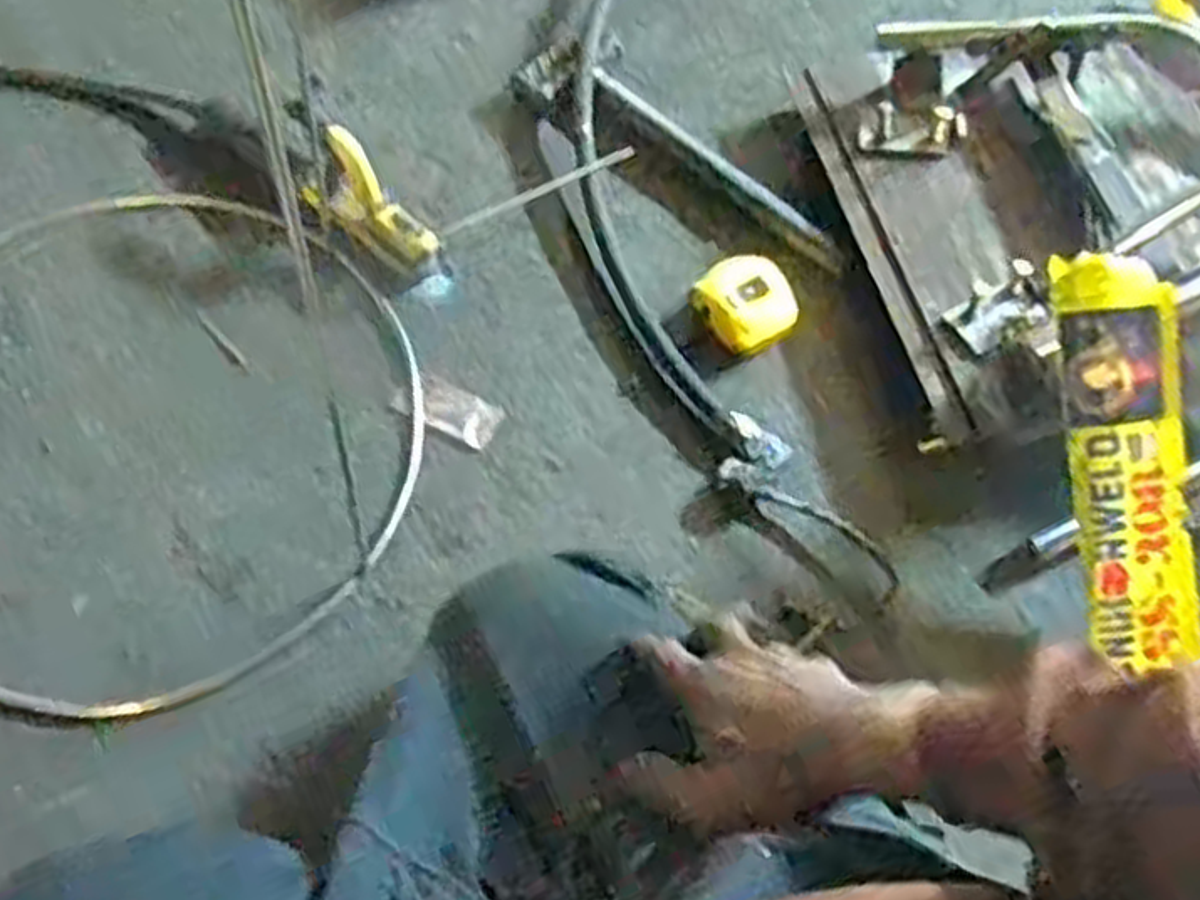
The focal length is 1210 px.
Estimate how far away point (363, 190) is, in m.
0.927
